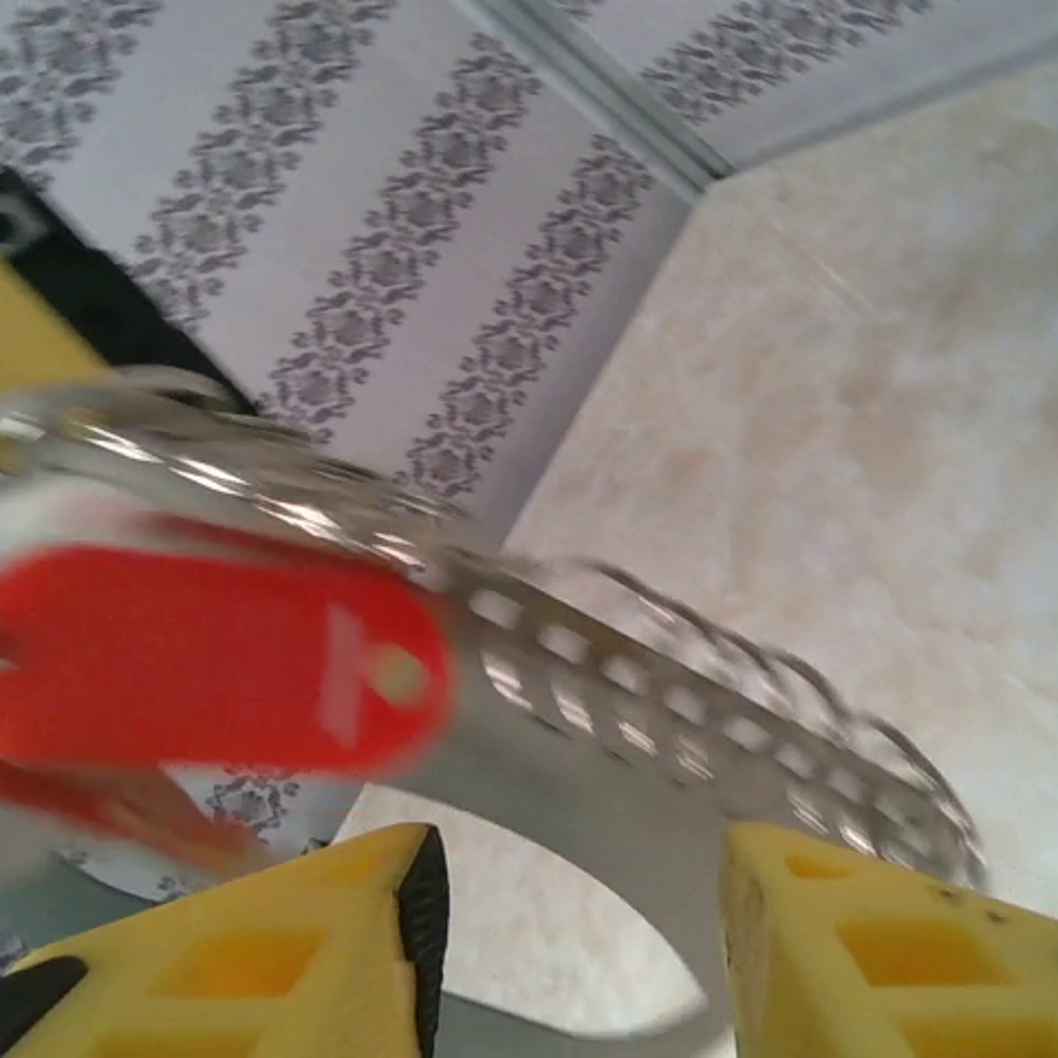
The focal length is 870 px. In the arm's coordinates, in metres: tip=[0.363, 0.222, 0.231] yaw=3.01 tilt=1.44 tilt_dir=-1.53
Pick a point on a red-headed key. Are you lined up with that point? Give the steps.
Red-headed key: at (146, 660)
Where the gripper would land if it went straight down: right of the picture
Gap right in the picture ≈ -0.008 m
Gap up in the picture ≈ 0.006 m
Picture right, in the arm's axes = (cos(yaw), sin(yaw)) = (cos(3.01), sin(3.01)) = (-0.991, 0.131)
Picture up, in the arm's axes = (-sin(yaw), cos(yaw)) = (-0.131, -0.991)
Move = gap right · picture right + gap up · picture up = -0.008 · (-0.991, 0.131) + 0.006 · (-0.131, -0.991) = (0.007, -0.007) m
Goal = tip + move = (0.363, 0.222) + (0.007, -0.007) = (0.370, 0.215) m
Distance to move = √(0.007² + (-0.007)²) = 0.010 m
Lined up (within 0.02 m)? 0.010 < 0.02, so yes
